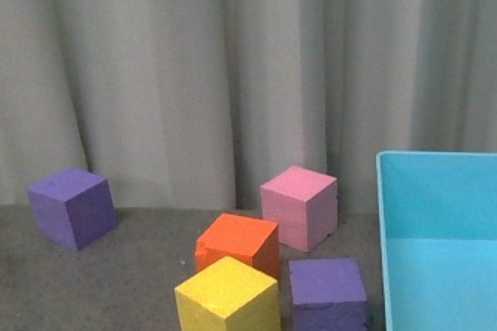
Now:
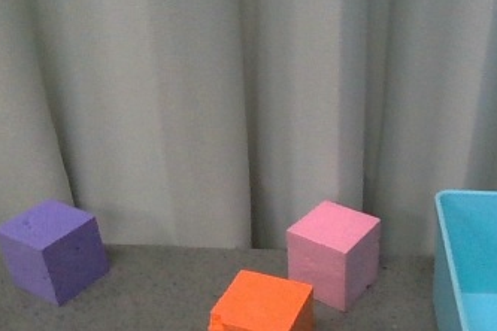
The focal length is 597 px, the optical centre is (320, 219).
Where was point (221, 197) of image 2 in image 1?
[209, 165]
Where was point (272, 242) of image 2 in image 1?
[252, 204]
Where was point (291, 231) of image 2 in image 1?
[264, 187]
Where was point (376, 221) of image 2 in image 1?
[333, 179]
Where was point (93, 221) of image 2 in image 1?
[105, 182]
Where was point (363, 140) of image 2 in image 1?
[324, 117]
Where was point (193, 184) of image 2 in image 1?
[186, 153]
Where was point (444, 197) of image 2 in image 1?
[383, 156]
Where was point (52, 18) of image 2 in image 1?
[73, 19]
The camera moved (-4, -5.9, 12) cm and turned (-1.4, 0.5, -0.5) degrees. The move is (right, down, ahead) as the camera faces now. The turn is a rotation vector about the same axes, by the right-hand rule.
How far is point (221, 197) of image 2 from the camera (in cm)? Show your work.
Same point in image 1: (209, 165)
Lens distortion: small
With the camera's turn undone = (209, 165) rotated by (1.4, -0.5, 0.5) degrees = (204, 149)
Disparity in y = 149 - 197 = -48 px
Pixels from centre = 149 - 219 = -70 px
Depth = (focal length · move down - pixels from centre · move ahead) / disparity = (597 · (-5.9) - (-70) · 12) / (-48) = (-3522.3 - (-840)) / (-48) = -2682.3 / (-48) = 55.9 cm
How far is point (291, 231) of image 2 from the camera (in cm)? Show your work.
Same point in image 1: (264, 187)
Lens distortion: small
With the camera's turn undone = (264, 187) rotated by (1.4, -0.5, 0.5) degrees = (259, 172)
Disparity in y = 172 - 231 = -59 px
Pixels from centre = 172 - 219 = -47 px
Depth = (focal length · move down - pixels from centre · move ahead) / disparity = (597 · (-5.9) - (-47) · 12) / (-59) = (-3522.3 - (-564)) / (-59) = -2958.3 / (-59) = 50.1 cm
